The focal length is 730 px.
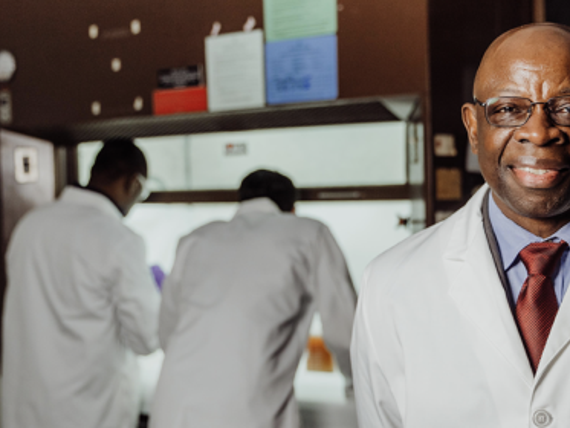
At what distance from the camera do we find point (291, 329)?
2.09 m

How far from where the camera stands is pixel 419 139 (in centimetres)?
204

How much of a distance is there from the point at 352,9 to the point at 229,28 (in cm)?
41

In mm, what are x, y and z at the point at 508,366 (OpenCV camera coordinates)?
(304, 208, 969)

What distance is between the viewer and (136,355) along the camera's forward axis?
8.19 ft

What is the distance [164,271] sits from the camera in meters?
2.78

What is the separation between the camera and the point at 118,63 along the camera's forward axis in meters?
2.49

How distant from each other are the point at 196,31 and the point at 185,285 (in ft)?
2.66

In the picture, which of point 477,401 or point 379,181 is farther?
point 379,181

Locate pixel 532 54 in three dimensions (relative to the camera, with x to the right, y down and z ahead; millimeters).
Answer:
(329, -213, 942)

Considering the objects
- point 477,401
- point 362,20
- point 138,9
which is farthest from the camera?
point 138,9

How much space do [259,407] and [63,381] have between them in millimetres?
676

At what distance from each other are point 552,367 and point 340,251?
3.75 ft

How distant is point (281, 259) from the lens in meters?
2.05

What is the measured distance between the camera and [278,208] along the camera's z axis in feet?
7.28

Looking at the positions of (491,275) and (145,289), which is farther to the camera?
(145,289)

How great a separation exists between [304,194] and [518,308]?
143cm

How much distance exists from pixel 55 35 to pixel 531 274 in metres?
2.09

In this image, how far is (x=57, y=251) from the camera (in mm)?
2320

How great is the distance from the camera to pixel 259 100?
225 cm

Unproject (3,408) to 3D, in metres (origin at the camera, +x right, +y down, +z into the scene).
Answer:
(-0.89, 0.63, 2.48)

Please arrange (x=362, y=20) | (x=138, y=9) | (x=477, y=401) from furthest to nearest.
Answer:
(x=138, y=9) → (x=362, y=20) → (x=477, y=401)
